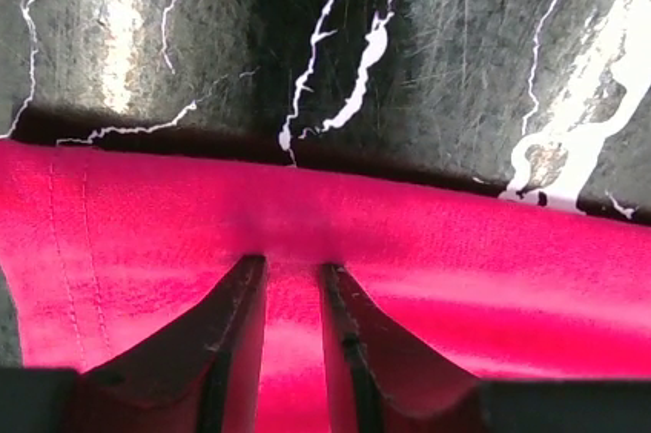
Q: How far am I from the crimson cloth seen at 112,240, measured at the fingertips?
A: 4.3 centimetres.
